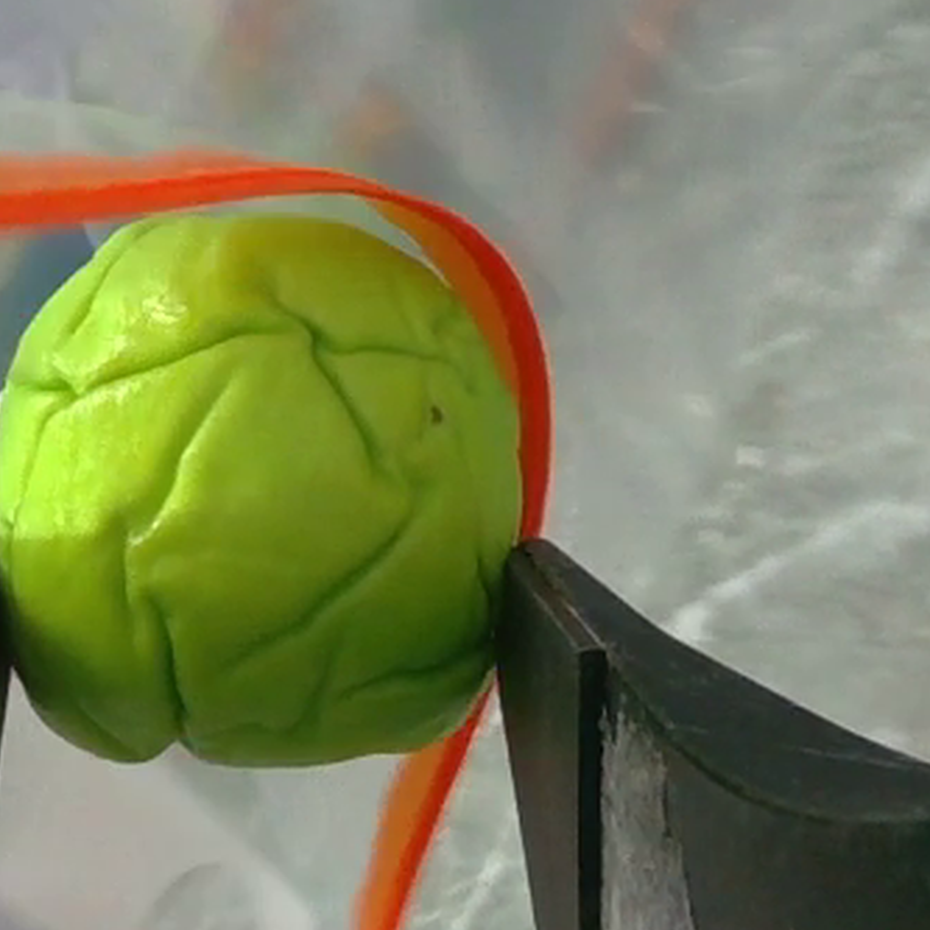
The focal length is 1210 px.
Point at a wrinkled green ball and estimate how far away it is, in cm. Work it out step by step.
Pixel: (258, 411)
Opposite edges: (255, 216), (255, 763)
Apparent span = 763 - 216 = 547 px
Actual span ≈ 5.9 cm
Depth = focal length · actual span / apparent span = 1210 · 5.9 / 547 = 13.1 cm
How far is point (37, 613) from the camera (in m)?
0.128
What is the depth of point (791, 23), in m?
0.446
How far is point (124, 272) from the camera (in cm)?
13.3
